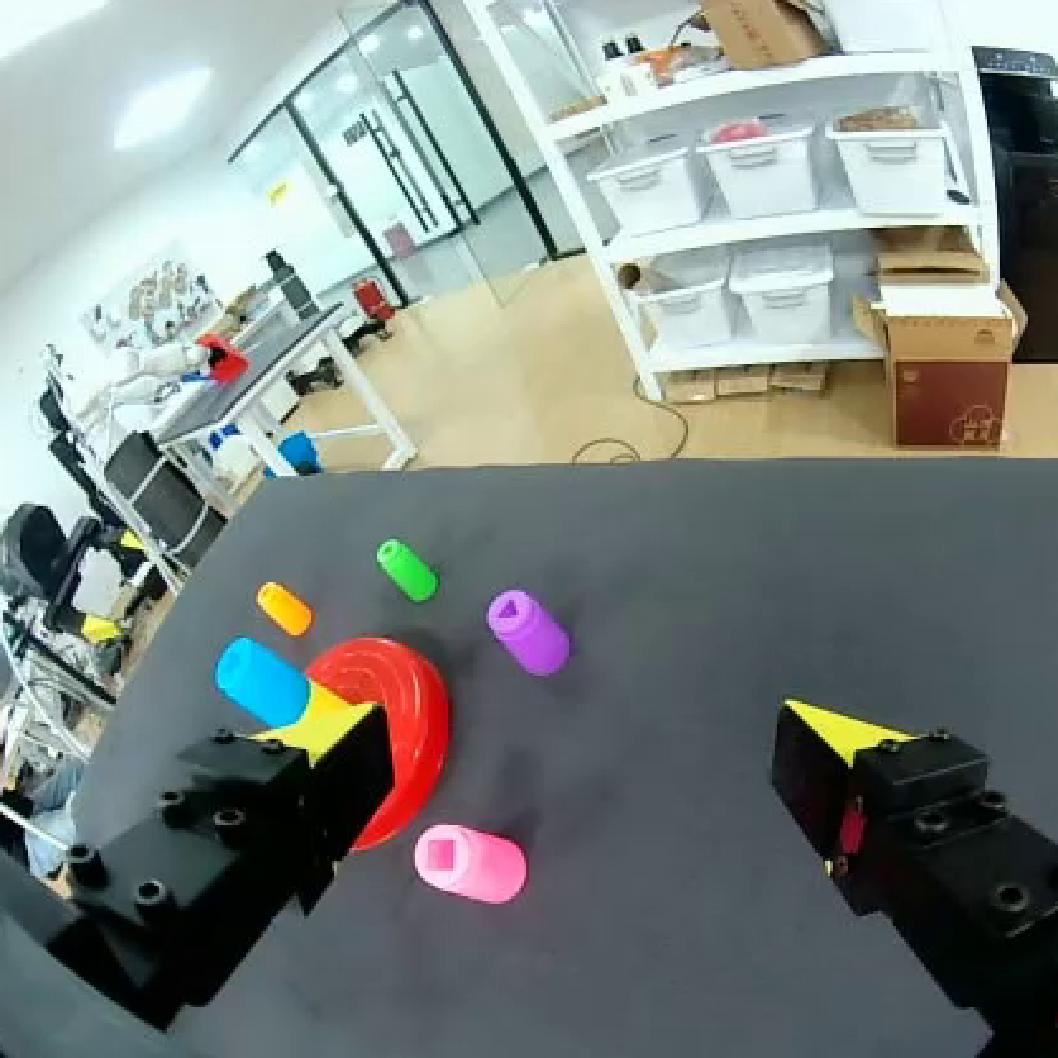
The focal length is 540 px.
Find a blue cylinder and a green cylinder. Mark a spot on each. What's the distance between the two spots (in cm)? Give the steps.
Blue cylinder: at (256, 679), depth: about 27.5 cm
Green cylinder: at (413, 578), depth: about 41.6 cm
Gap across the image: about 8.3 cm
Depth gap = 41.6 - 27.5 = 14.1 cm
Total distance = sqrt(gap across the image^2 + depth gap^2) = sqrt(8.3^2 + 14.1^2) = 16.4 cm
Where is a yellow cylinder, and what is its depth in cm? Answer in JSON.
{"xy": [279, 603], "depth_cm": 45.3}
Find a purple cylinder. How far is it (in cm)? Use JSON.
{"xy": [520, 618], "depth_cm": 31.4}
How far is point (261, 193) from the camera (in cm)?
352.6
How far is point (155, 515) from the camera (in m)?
1.622
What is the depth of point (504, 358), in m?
2.566
